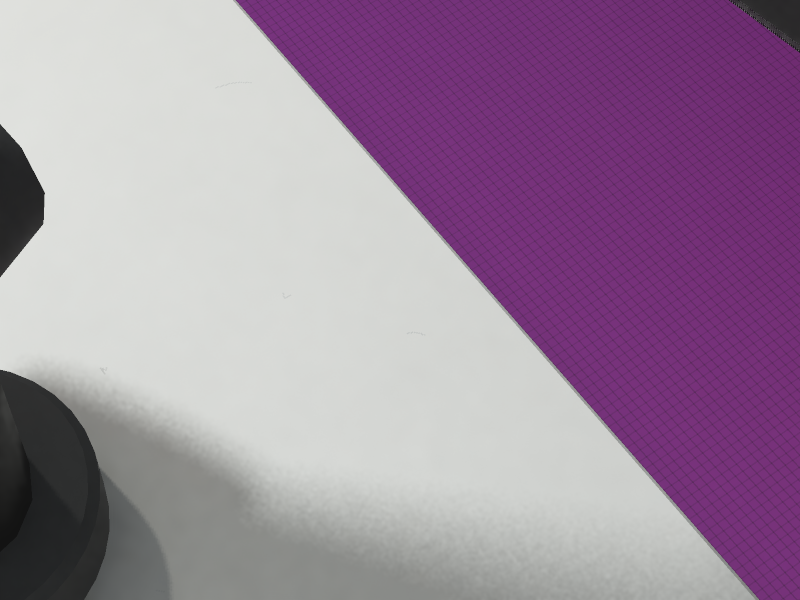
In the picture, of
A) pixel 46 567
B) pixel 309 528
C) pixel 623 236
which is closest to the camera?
pixel 46 567

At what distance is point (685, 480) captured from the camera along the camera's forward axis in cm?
181.3

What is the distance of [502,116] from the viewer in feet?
6.728

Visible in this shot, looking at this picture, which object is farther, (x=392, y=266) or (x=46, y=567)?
(x=392, y=266)

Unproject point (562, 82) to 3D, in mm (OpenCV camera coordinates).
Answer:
(177, -238, 2076)

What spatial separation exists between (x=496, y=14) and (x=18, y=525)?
4.938ft

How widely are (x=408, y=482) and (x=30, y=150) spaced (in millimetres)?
234

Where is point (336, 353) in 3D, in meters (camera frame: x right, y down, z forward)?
(-0.026, 0.022, 0.784)

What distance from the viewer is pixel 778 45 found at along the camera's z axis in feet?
6.902

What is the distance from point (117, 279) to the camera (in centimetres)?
80.4

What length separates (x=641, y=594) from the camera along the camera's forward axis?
0.726 m

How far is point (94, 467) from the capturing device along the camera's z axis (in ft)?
2.360

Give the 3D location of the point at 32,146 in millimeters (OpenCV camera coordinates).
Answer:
(-163, -68, 842)

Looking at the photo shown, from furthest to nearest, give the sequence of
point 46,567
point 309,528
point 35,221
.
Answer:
point 309,528
point 46,567
point 35,221

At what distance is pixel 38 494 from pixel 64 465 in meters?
0.015

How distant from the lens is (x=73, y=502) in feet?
2.324

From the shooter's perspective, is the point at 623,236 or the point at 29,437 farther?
the point at 623,236

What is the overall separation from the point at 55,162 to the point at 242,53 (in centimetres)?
10.1

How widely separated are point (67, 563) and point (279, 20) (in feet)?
4.873

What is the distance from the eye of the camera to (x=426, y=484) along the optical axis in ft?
2.465

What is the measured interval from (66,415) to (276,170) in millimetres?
163

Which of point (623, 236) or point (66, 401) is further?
point (623, 236)

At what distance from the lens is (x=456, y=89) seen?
2071mm
